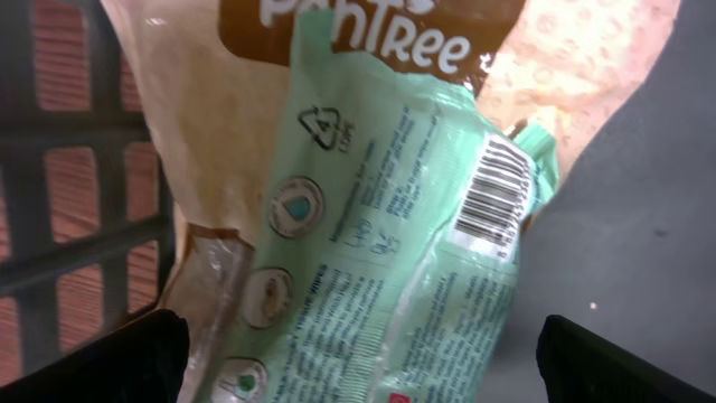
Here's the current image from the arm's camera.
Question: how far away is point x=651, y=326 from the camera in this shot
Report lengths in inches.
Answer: About 5.0 in.

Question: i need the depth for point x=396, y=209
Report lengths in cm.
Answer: About 8.5 cm.

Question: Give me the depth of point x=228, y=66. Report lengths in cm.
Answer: About 8.9 cm.

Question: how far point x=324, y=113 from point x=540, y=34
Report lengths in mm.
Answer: About 58 mm.

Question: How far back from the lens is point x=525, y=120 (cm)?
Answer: About 10.0 cm.

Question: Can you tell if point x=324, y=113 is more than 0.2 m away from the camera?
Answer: No.

